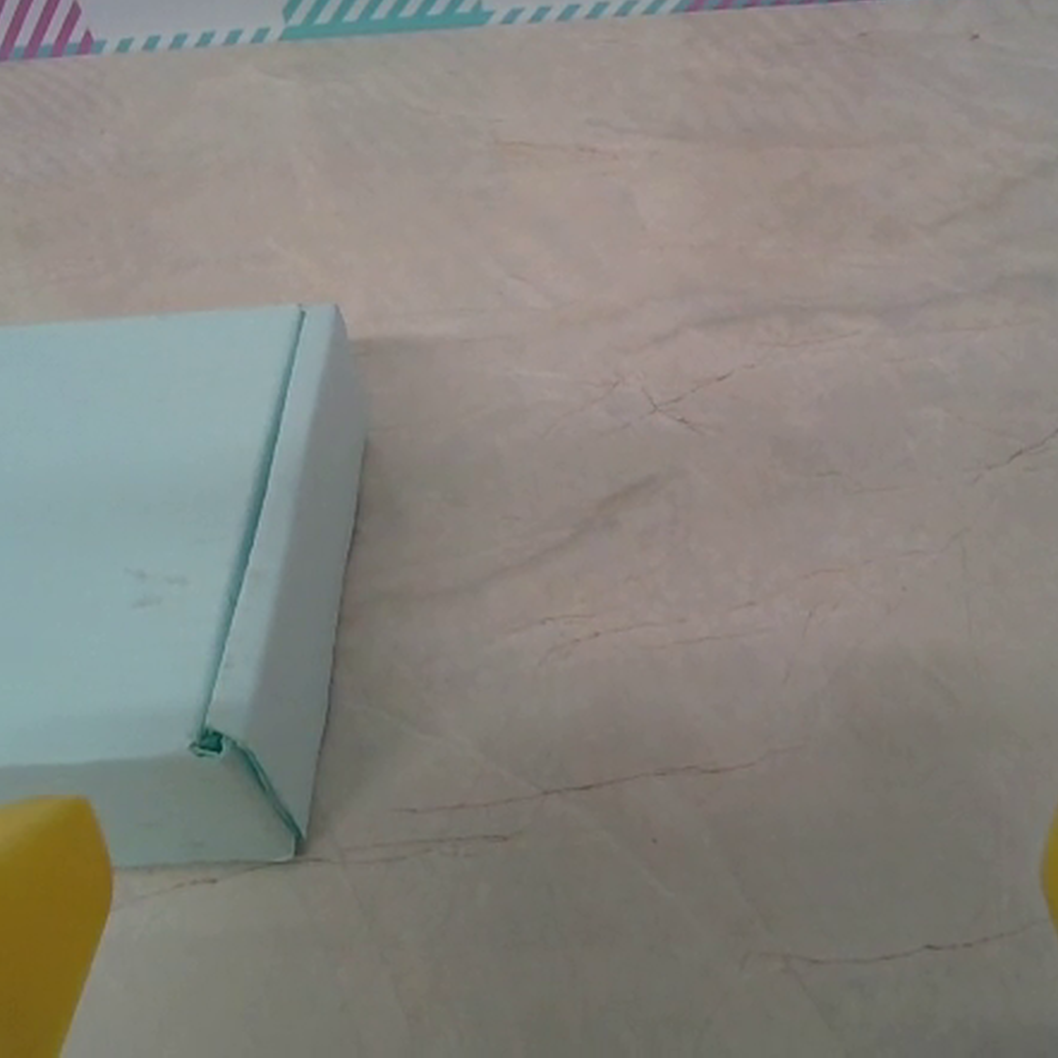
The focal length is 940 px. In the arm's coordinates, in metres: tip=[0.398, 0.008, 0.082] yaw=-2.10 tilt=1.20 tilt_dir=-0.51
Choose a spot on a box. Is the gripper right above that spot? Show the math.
Box: at (77, 530)
Where the gripper would land: (596, 1020)
Offset right in the picture ≈ -0.087 m
Offset up in the picture ≈ 0.067 m
Picture right, in the arm's axes = (cos(yaw), sin(yaw)) = (cos(-2.10), sin(-2.10)) = (-0.505, -0.863)
Picture up, in the arm's axes = (-sin(yaw), cos(yaw)) = (0.863, -0.505)
Move = offset right × picture right + offset up × picture up = -0.087 × (-0.505, -0.863) + 0.067 × (0.863, -0.505) = (0.102, 0.041) m
Goal = tip + move = (0.398, 0.008) + (0.102, 0.041) = (0.500, 0.049) m
Distance to move = √(0.102² + 0.041²) = 0.110 m
Lined up (within 0.02 m)? 0.110 ≥ 0.02, so no
